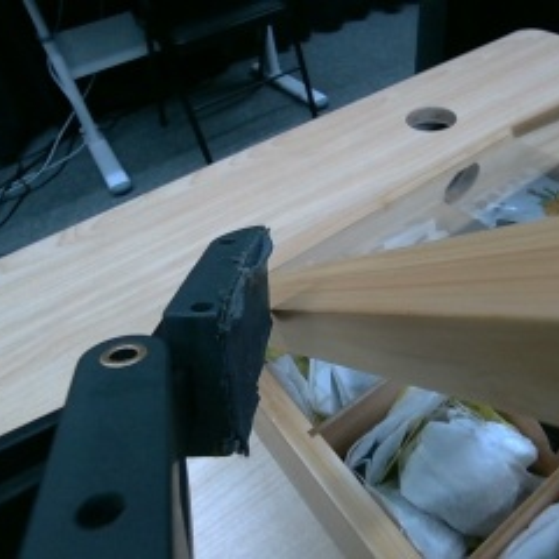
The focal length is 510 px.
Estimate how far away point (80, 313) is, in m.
0.354
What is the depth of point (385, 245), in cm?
27.6
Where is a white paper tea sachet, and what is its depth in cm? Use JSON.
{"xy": [464, 478], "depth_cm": 18.9}
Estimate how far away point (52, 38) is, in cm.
157.0
